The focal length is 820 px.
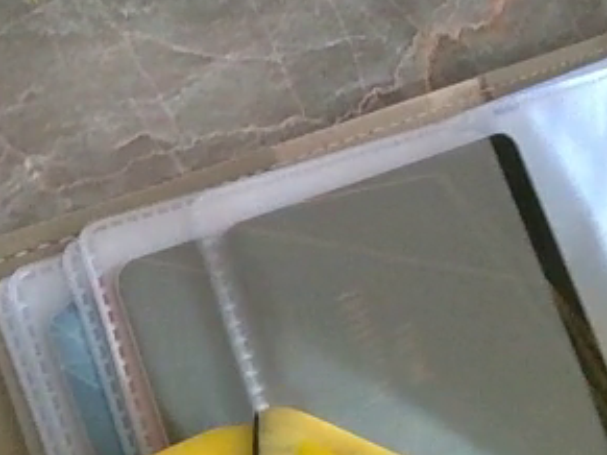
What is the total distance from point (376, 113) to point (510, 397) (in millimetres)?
48

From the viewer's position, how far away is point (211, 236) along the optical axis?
0.11 m

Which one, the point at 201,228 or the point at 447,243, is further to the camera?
the point at 447,243

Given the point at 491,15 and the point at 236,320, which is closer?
the point at 236,320

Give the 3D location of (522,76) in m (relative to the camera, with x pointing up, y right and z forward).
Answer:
(0.028, 0.040, 0.152)

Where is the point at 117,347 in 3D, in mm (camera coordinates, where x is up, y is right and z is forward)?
(-14, -22, 98)

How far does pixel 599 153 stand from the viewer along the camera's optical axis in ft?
0.51

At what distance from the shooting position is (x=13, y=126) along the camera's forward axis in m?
0.10

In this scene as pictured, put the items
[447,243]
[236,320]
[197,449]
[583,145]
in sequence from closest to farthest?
[197,449] < [236,320] < [447,243] < [583,145]

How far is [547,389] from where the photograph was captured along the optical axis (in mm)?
129

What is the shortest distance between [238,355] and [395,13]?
0.223 feet

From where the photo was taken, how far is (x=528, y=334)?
0.13 m

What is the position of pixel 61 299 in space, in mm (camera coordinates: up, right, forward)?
(-8, -29, 97)

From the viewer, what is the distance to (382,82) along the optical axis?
0.447ft

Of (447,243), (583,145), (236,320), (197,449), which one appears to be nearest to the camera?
(197,449)

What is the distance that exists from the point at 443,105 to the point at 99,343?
0.07m

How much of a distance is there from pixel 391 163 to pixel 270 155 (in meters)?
0.02

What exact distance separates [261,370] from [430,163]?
0.04 metres

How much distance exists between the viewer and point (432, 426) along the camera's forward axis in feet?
0.39

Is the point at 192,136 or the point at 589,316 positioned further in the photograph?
the point at 589,316

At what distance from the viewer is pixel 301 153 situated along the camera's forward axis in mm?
125

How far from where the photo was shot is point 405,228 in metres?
0.12
